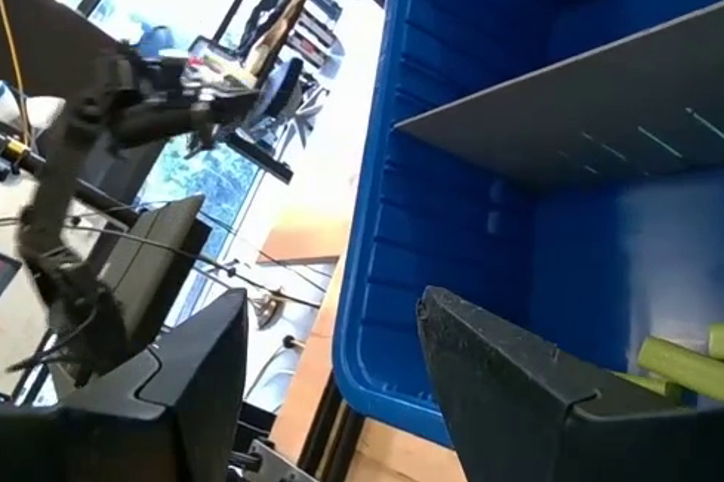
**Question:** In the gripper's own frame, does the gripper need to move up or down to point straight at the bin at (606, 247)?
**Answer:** Down.

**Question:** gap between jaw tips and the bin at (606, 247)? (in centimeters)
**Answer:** 38.9cm.

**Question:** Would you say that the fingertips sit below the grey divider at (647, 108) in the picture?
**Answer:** Yes.

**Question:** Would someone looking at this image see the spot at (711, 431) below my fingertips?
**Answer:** Yes.

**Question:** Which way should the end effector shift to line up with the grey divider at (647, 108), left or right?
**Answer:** Right.

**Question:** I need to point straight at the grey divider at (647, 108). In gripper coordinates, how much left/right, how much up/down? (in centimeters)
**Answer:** Right: 20.7cm / up: 2.2cm.

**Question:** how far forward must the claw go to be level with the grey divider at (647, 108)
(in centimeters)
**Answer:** 20.5cm.

